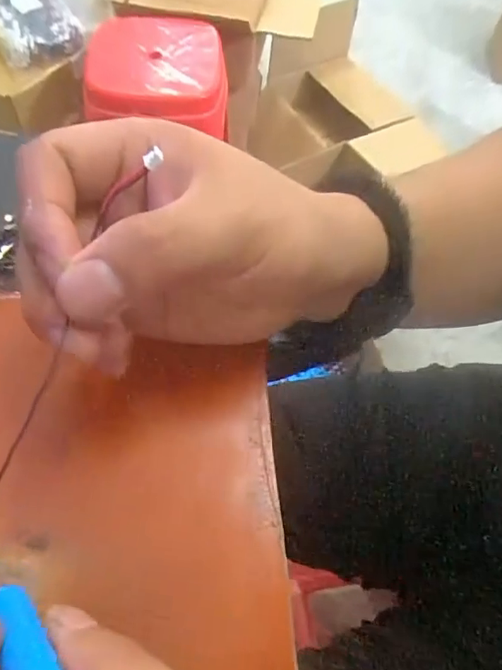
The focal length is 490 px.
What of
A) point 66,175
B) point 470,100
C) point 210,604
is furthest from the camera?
point 470,100

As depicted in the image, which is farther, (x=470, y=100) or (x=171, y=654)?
(x=470, y=100)

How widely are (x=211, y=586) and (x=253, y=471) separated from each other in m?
0.05

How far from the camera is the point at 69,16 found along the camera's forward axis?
1.12 m

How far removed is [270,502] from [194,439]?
4.2cm

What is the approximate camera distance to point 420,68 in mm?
1637

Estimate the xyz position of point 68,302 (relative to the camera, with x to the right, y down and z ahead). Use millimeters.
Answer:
(-51, -9, 134)

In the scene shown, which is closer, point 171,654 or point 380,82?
point 171,654

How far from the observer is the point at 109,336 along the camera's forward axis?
0.487 feet

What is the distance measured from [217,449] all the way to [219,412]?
0.02 metres

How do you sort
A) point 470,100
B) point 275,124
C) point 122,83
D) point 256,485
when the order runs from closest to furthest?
point 256,485
point 122,83
point 275,124
point 470,100

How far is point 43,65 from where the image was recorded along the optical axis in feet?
3.53

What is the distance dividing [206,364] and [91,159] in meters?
0.10

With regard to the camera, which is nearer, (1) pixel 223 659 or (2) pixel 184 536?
(1) pixel 223 659

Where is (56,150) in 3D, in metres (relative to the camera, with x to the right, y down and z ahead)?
(-0.058, -0.053, 0.147)

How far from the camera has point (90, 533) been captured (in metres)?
0.18

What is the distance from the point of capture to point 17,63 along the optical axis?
1.02 metres

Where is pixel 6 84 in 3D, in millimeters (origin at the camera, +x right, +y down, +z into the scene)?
(-506, -510, 1035)

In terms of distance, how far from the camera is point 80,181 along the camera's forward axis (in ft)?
0.52

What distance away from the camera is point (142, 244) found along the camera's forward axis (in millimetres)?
135

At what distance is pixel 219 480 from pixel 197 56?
1003 mm

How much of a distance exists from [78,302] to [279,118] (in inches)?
60.18

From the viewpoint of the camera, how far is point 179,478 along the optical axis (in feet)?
0.67
